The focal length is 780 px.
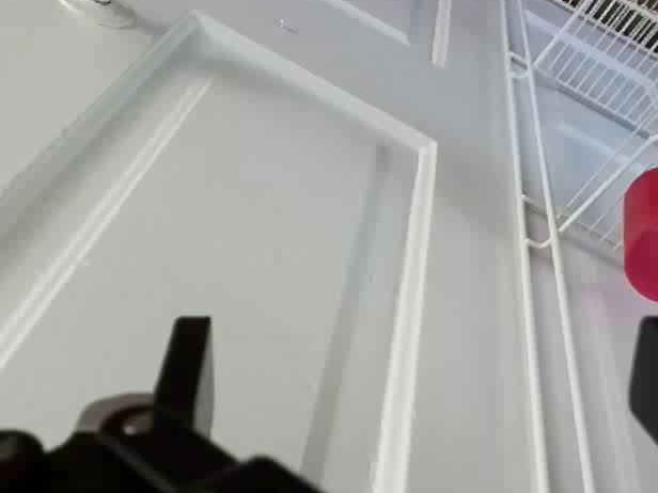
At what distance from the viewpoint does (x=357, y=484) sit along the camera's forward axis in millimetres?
350

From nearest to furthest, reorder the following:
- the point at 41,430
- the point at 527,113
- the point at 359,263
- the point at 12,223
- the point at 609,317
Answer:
the point at 41,430
the point at 12,223
the point at 359,263
the point at 609,317
the point at 527,113

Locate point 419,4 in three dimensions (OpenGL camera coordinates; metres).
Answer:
(0.102, 0.276, -0.904)

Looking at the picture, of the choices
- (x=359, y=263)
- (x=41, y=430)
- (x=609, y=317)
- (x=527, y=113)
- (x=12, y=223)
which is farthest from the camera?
(x=527, y=113)

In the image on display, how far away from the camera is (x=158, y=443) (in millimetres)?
108

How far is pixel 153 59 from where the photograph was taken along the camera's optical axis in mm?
526

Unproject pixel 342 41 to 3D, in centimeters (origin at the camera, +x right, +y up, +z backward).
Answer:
(1.1, 18.7, -71.7)

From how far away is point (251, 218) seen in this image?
1.511ft

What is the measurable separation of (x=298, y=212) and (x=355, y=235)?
1.54 inches

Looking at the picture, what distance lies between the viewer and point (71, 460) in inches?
4.37

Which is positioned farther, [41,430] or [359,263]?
[359,263]

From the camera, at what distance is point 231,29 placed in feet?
2.043

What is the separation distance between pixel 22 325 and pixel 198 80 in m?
0.278

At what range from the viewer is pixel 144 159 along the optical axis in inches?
17.77

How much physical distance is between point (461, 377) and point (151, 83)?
276 millimetres

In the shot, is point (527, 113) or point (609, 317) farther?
point (527, 113)

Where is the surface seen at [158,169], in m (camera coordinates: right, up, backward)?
(-0.100, 0.045, -0.451)

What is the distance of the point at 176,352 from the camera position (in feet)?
0.447

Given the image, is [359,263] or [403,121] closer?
[359,263]

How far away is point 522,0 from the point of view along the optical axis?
3.600ft

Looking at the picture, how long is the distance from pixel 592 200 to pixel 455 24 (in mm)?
324

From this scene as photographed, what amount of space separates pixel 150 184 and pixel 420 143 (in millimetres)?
260

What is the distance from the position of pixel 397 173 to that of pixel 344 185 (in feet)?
0.208
